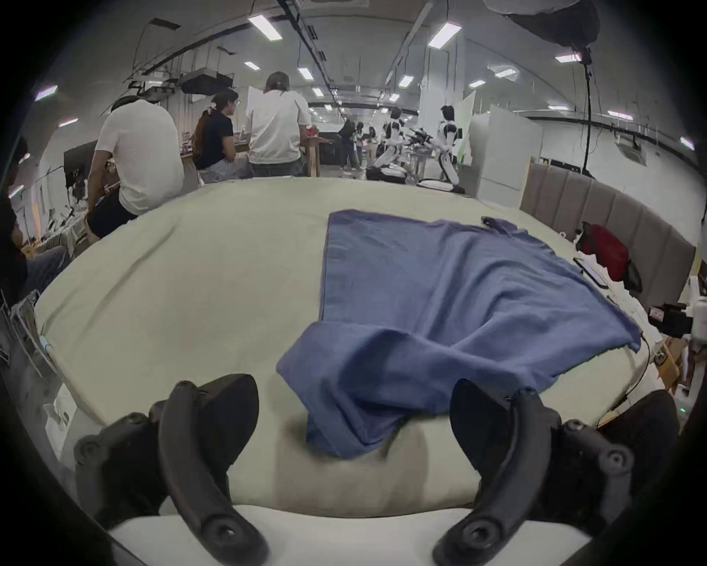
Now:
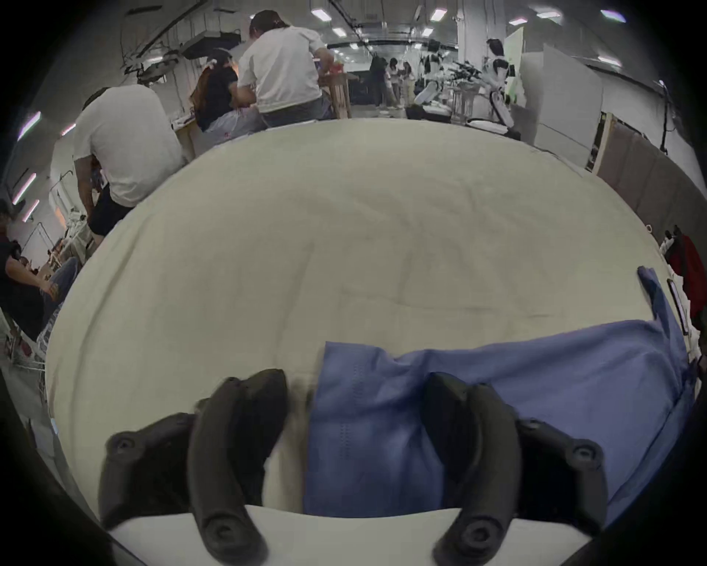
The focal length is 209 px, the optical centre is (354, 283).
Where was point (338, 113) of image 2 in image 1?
[309, 171]
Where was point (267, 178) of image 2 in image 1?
[274, 206]
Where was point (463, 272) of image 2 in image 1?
[372, 235]
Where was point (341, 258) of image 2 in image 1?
[322, 231]
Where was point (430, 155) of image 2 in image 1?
[370, 201]
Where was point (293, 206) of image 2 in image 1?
[295, 217]
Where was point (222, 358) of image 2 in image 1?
[273, 253]
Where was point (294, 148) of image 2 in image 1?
[285, 193]
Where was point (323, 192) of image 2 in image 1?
[310, 214]
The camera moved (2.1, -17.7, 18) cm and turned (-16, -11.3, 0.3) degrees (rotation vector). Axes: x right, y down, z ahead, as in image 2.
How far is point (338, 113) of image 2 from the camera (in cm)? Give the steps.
Same point in image 1: (309, 171)
Lens distortion: too large to triangulate
Depth ≈ 120.6 cm
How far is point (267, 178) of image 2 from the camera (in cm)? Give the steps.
Same point in image 1: (274, 206)
Lens distortion: too large to triangulate
Depth ≈ 28.6 cm
